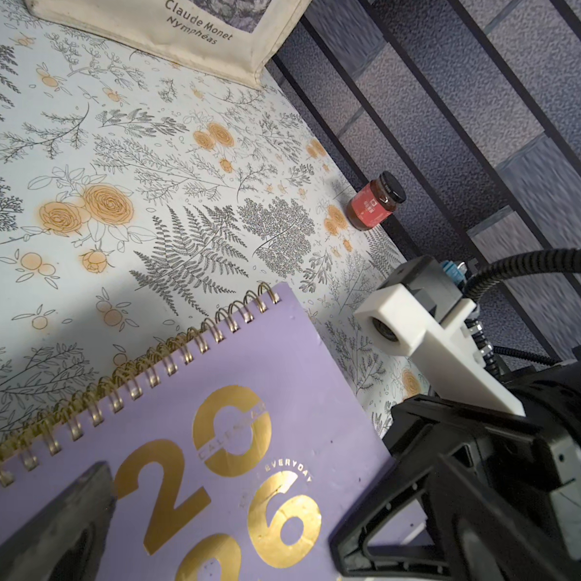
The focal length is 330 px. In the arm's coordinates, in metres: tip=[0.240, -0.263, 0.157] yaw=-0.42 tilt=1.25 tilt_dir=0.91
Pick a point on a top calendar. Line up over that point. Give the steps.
Top calendar: pixel (253, 362)
Going straight down, the gripper lands at: (172, 509)
Offset right in the image: about 0.018 m
Offset up in the image: about 0.056 m
Image right, in the arm's axes = (cos(yaw), sin(yaw)) = (cos(-0.42), sin(-0.42)) = (0.913, -0.408)
Image up, in the arm's axes = (-sin(yaw), cos(yaw)) = (0.408, 0.913)
Move = offset right * image right + offset up * image up = 0.018 * (0.913, -0.408) + 0.056 * (0.408, 0.913) = (0.039, 0.044) m
Target = tip + move = (0.240, -0.263) + (0.039, 0.044) = (0.279, -0.219) m
Length of the move = sqrt(0.039^2 + 0.044^2) = 0.059 m
Lined up to begin with (within 0.02 m)? 0.059 >= 0.02, so no
